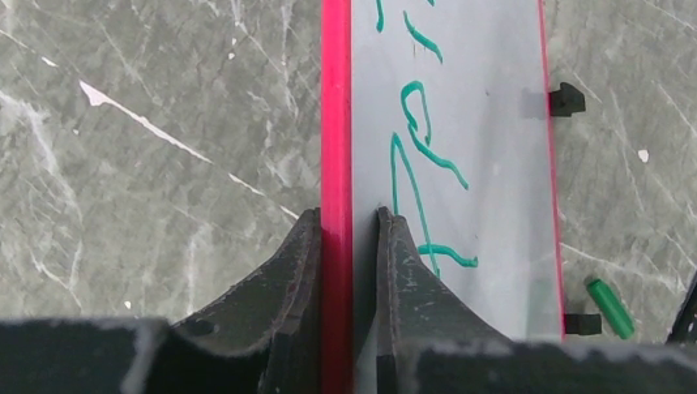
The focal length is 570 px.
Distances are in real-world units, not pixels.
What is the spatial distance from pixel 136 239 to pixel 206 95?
10.2 centimetres

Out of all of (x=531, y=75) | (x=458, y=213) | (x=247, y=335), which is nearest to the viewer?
(x=247, y=335)

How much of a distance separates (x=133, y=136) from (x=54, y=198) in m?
0.061

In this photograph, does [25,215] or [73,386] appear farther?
[25,215]

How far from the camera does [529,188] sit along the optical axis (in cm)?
31.1

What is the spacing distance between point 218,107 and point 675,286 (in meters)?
0.342

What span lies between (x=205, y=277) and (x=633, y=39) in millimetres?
355

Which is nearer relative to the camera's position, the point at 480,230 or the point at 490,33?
the point at 480,230

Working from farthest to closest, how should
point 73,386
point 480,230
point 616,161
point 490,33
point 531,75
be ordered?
point 616,161 > point 531,75 > point 490,33 > point 480,230 > point 73,386

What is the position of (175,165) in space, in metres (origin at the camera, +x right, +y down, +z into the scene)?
(-0.111, -0.021, 0.370)

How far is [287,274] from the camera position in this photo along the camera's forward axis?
4.04 inches

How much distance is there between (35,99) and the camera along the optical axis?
36.8 centimetres

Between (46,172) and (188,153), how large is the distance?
87mm

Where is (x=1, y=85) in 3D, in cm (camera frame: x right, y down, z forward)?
(-22.1, -7.2, 36.7)

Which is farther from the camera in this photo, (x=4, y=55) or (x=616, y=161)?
(x=616, y=161)

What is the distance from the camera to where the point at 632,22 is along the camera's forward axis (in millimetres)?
413

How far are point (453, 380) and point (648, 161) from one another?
0.426 meters

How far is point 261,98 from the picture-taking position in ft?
1.246

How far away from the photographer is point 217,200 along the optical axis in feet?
1.210

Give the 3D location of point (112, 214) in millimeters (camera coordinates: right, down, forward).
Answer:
(-147, 10, 362)

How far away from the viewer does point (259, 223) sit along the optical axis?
36.9 cm

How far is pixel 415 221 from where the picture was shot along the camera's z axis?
0.167 meters

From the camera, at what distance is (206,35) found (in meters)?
0.382
